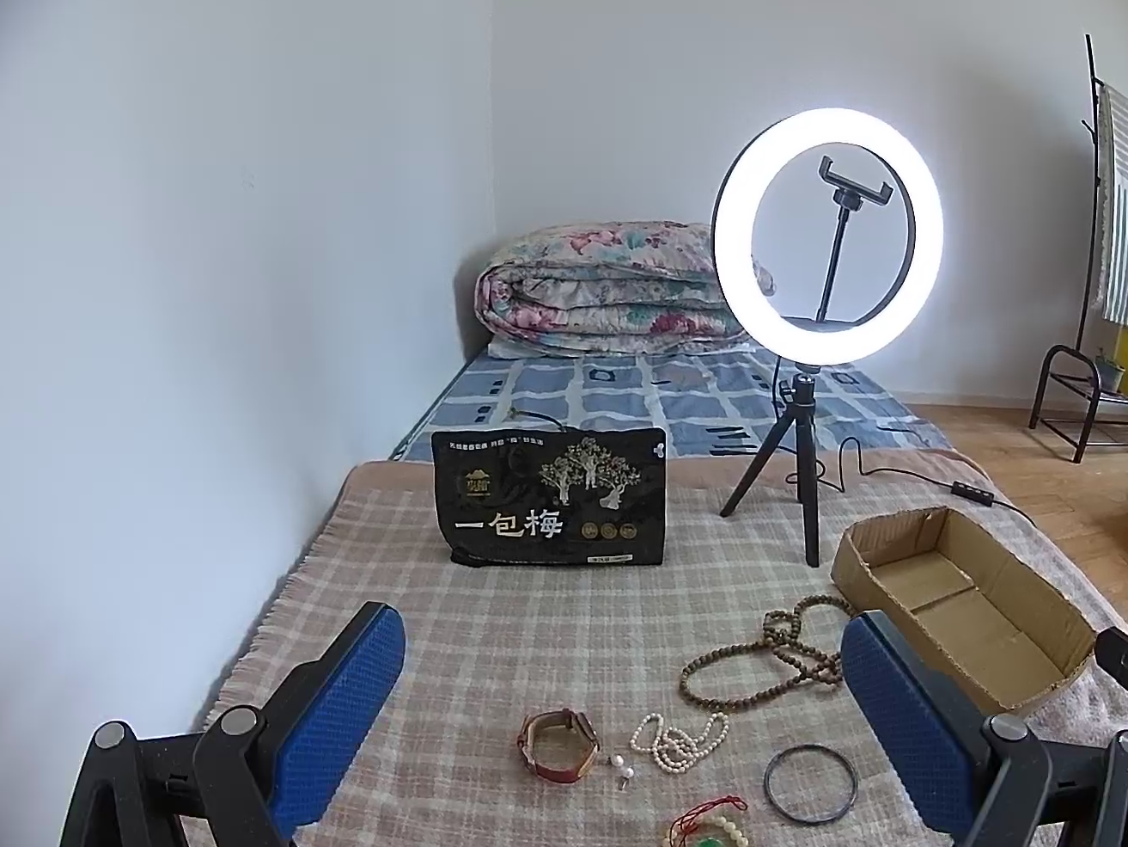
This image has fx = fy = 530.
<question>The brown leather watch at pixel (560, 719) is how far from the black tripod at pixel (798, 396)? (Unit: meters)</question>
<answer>0.394</answer>
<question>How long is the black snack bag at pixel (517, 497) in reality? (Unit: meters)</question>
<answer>0.236</answer>
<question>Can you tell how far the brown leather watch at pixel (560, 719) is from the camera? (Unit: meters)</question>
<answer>0.368</answer>
